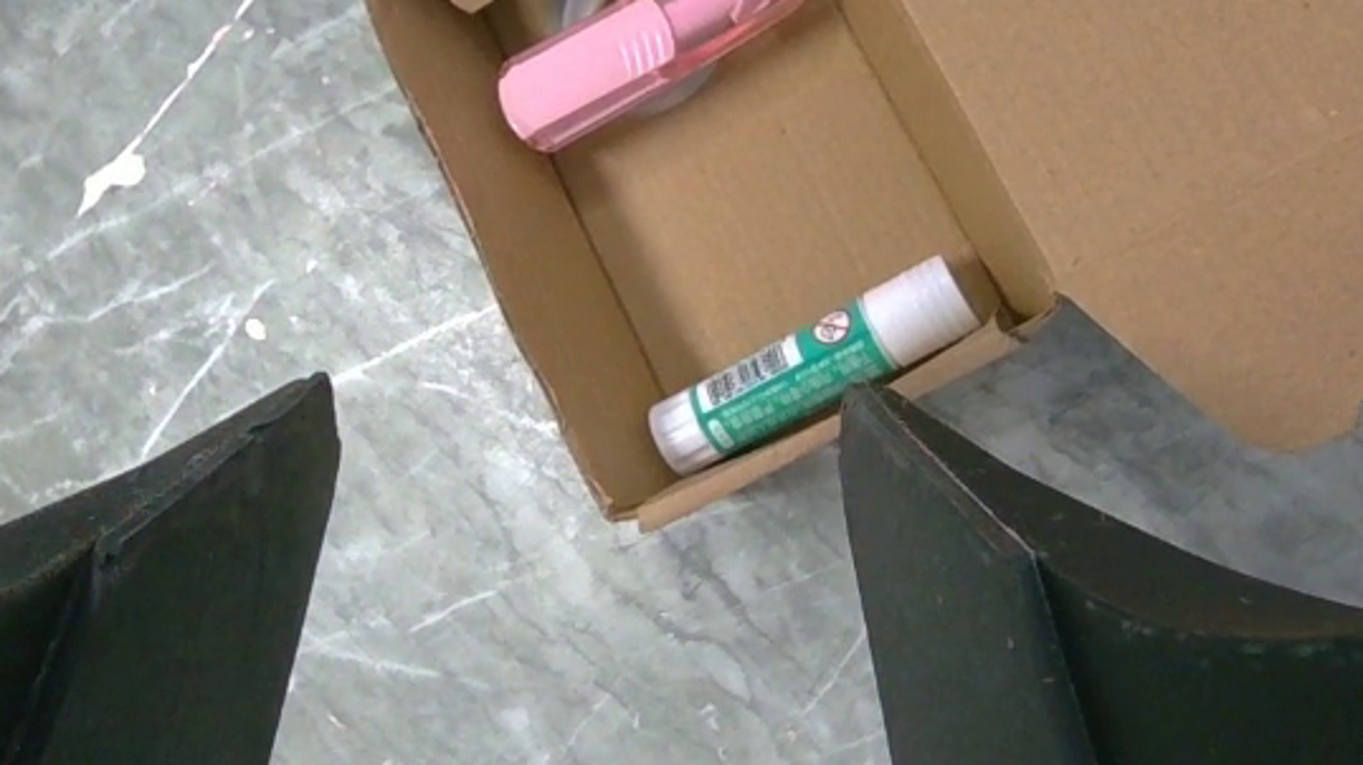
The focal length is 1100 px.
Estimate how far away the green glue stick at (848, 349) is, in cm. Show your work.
True span ≈ 8.0 cm
Opposite edges: (662, 449), (960, 291)
Span in the image = √((960 - 662)² + (449 - 291)²) = 337 px
Depth = focal length × true span / span in the image = 1100 × 8.0 / 337 = 26.1 cm
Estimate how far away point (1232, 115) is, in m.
0.198
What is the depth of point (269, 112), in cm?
35.3
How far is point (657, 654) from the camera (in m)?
0.290
